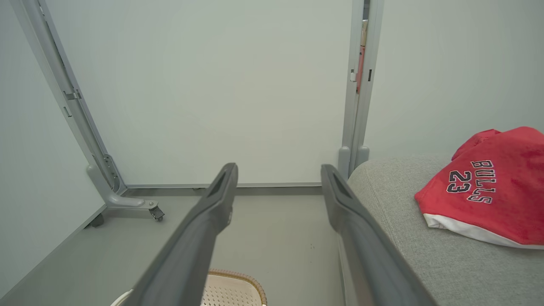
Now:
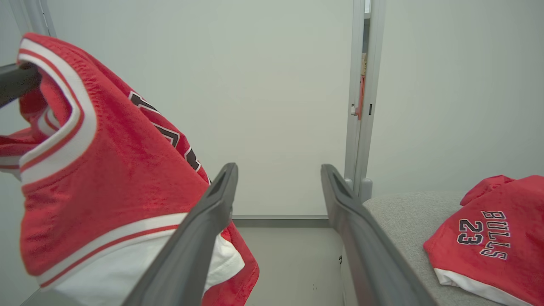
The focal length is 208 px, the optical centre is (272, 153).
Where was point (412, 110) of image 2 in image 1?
[411, 76]
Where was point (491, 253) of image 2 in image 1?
[477, 199]
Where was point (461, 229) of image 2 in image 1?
[451, 179]
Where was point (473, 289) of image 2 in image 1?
[458, 229]
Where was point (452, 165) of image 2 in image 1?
[448, 132]
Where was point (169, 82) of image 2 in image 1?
[165, 49]
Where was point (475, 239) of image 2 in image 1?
[463, 187]
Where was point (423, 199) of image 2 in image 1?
[417, 158]
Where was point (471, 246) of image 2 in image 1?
[460, 194]
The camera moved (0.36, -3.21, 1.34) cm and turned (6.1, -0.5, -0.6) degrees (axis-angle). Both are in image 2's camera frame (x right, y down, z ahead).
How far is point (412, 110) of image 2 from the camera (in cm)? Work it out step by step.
Same point in image 1: (411, 76)
Lens distortion: small
Without the rotation = (411, 76) rotated by (-6.1, 0.5, 0.6) degrees = (410, 101)
Parallax in y = 101 - 110 = -9 px, too small to triangulate
Depth ~ 63.7 cm
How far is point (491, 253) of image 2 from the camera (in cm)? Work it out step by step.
Same point in image 1: (477, 199)
Lens distortion: too large to triangulate
Depth ~ 24.0 cm
